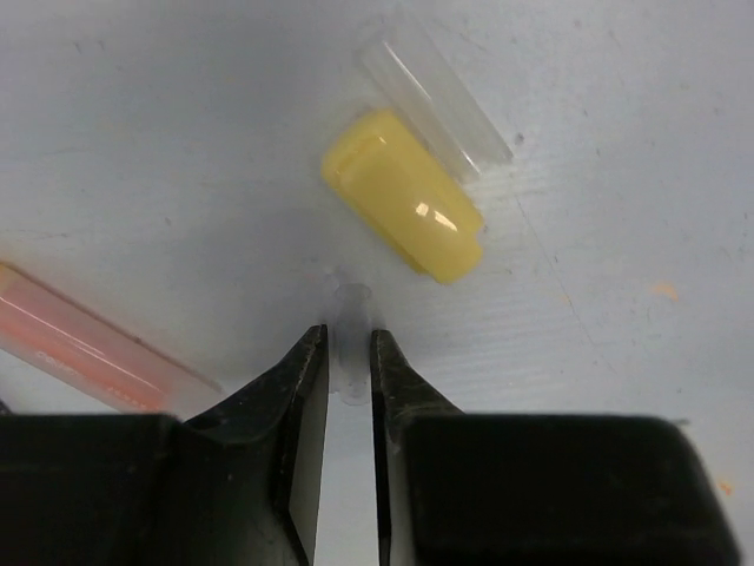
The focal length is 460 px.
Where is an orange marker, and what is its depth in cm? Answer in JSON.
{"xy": [45, 330], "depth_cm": 13.6}
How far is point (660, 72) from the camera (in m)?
0.112
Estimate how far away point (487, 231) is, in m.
0.133
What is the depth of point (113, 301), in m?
0.144
